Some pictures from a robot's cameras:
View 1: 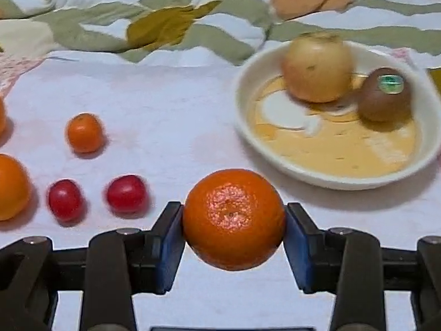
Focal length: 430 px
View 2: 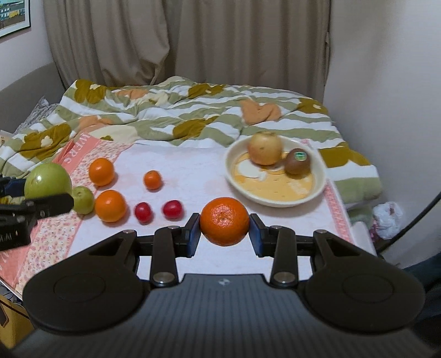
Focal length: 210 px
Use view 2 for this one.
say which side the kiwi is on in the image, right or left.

right

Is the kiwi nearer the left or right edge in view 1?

right

